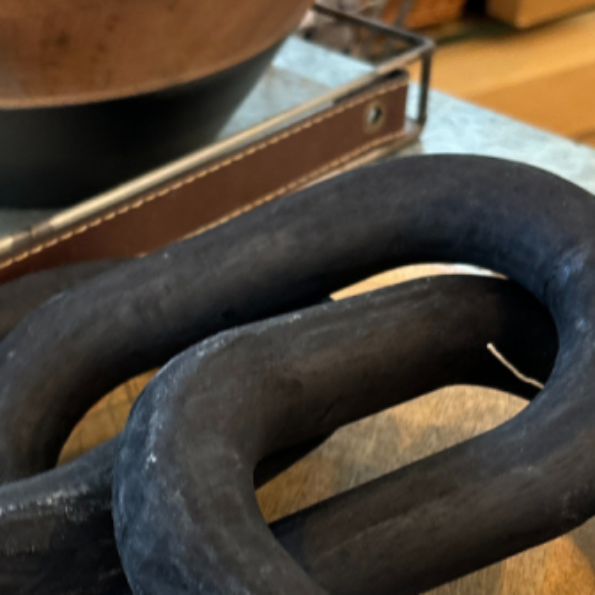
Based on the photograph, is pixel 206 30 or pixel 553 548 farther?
pixel 206 30

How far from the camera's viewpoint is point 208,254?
1.42 feet

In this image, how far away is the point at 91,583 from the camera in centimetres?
34

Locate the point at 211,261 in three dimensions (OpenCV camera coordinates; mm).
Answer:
(-32, -13, 429)

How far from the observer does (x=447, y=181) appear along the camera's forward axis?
1.42 feet

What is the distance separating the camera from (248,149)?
65 centimetres

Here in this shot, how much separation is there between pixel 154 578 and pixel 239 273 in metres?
0.16

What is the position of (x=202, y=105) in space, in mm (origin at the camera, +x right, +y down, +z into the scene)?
(-48, -95, 595)

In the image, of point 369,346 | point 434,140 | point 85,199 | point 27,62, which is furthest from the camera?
point 434,140

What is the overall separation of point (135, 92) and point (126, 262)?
0.13 meters

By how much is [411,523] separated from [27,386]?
0.47ft

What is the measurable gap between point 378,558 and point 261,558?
0.20 feet

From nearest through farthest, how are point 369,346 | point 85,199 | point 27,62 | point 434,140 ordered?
point 369,346, point 27,62, point 85,199, point 434,140

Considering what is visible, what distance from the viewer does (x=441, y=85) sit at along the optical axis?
47.4 inches

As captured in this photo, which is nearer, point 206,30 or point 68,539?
point 68,539

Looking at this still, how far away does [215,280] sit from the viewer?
1.40ft

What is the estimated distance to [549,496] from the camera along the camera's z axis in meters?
0.34

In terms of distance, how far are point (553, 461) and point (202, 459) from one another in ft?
0.34

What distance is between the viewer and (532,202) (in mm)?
415

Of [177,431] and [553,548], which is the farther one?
[553,548]

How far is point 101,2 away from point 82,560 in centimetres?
25

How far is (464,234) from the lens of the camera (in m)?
0.43

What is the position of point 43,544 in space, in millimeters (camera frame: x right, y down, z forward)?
(-74, 71, 330)
